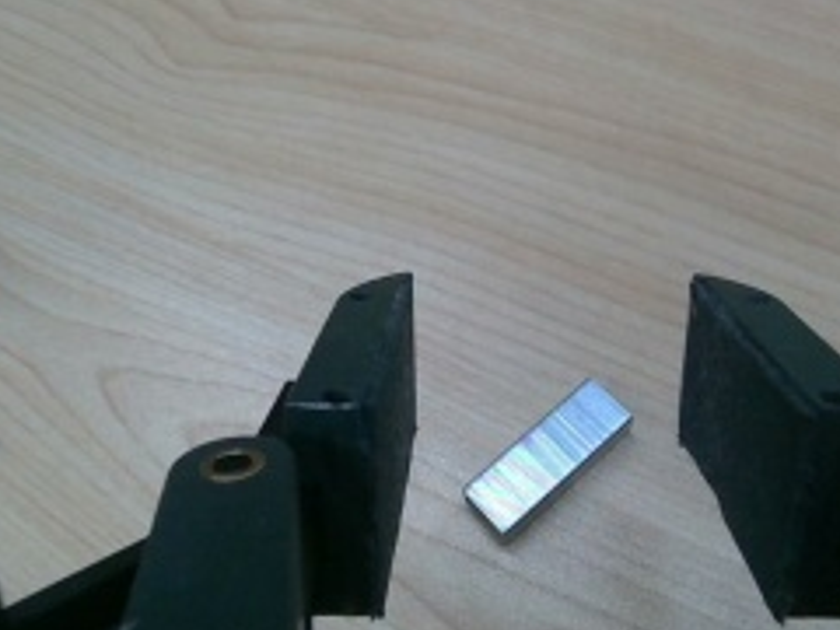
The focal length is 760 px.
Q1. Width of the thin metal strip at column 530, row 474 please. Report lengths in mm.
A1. Probably around 12 millimetres.

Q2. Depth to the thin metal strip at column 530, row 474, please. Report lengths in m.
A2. The depth is 0.149 metres.

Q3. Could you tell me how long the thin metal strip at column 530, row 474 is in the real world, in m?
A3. Best guess, 0.035 metres.

